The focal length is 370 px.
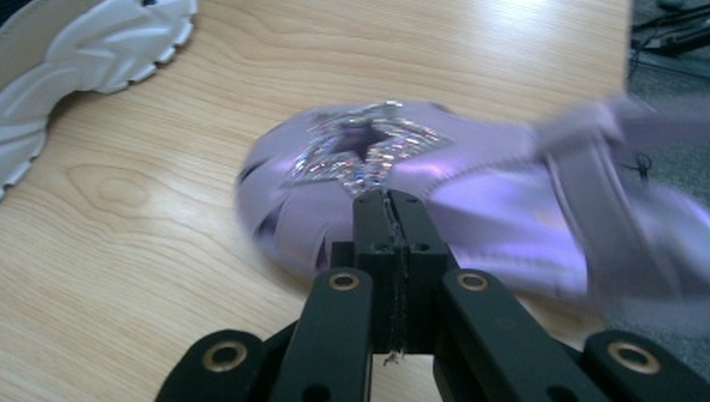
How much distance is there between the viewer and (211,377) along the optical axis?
5.2cm

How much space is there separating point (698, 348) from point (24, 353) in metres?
1.011

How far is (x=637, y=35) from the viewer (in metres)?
1.105

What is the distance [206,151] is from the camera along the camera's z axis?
0.174 metres

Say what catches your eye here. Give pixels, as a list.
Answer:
- purple sandal (471,207)

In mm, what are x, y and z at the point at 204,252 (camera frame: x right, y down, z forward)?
(-61, 21, 151)

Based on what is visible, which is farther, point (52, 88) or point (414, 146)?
point (52, 88)

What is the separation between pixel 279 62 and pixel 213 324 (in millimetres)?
138

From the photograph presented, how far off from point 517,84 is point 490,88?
15 mm

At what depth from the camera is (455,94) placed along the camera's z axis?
190 mm

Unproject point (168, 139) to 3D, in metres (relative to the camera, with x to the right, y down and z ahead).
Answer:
(-0.090, -0.030, 0.178)

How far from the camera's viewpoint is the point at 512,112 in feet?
0.604

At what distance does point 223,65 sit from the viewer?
20.2 cm

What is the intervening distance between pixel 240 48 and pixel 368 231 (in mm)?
168

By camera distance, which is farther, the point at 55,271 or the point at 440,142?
the point at 55,271

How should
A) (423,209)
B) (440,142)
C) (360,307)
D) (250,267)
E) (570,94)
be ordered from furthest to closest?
(570,94)
(250,267)
(440,142)
(423,209)
(360,307)

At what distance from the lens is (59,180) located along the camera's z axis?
16.8 centimetres

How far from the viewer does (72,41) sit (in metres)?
0.165
